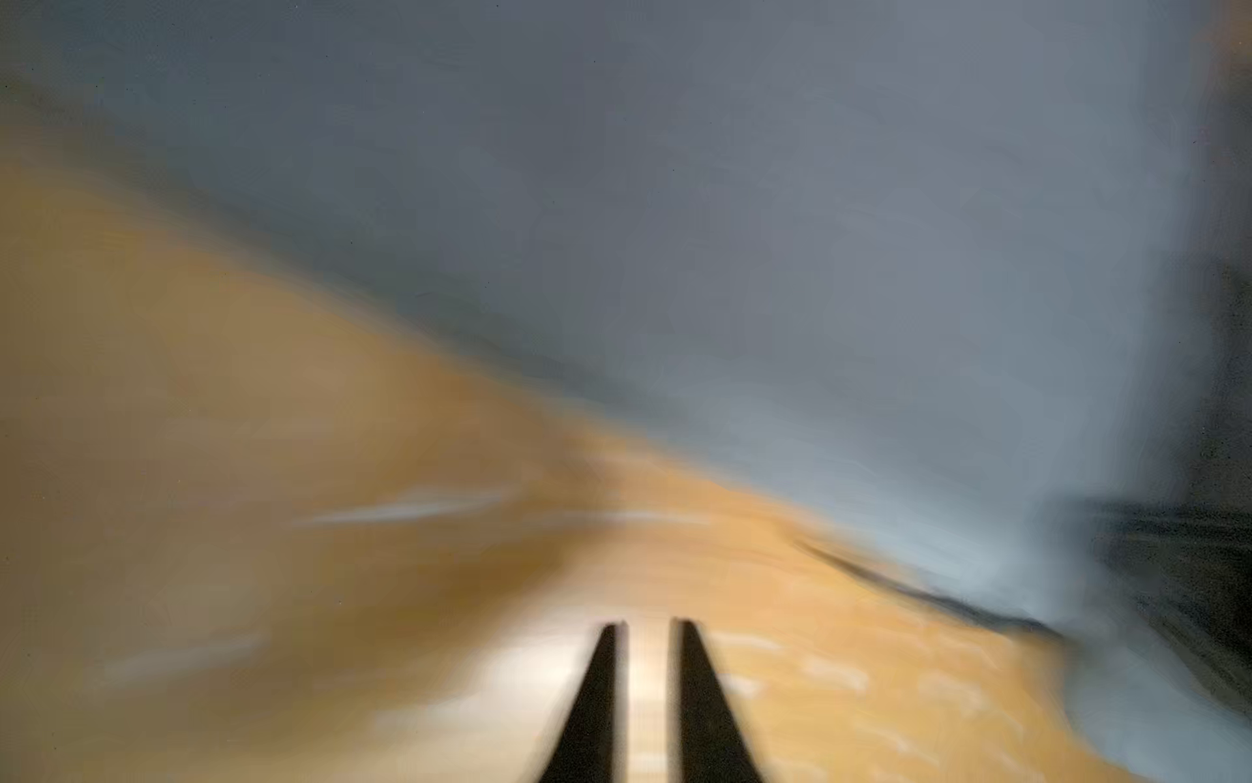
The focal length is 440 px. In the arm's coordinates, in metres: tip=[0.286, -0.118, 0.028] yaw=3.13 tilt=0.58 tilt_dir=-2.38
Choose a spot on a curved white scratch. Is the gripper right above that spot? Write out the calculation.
Curved white scratch: pixel (841, 675)
Spot straight below the gripper: (593, 587)
Offset right in the picture ≈ 0.093 m
Offset up in the picture ≈ -0.050 m
Picture right, in the arm's axes = (cos(yaw), sin(yaw)) = (cos(3.13), sin(3.13)) = (-1.000, 0.012)
Picture up, in the arm's axes = (-sin(yaw), cos(yaw)) = (-0.012, -1.000)
Move = offset right · picture right + offset up · picture up = 0.093 · (-1.000, 0.012) + (-0.050) · (-0.012, -1.000) = (-0.092, 0.051) m
New position = tip + move = (0.286, -0.118) + (-0.092, 0.051) = (0.194, -0.067) m
Distance to move = √((-0.092)² + 0.051²) = 0.105 m
Lined up (within 0.02 m)? 0.105 ≥ 0.02, so no
